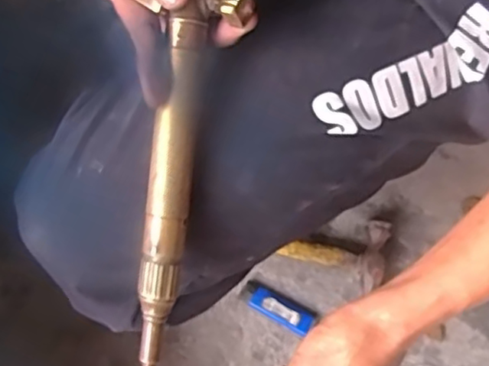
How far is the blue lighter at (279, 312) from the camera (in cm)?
63.1
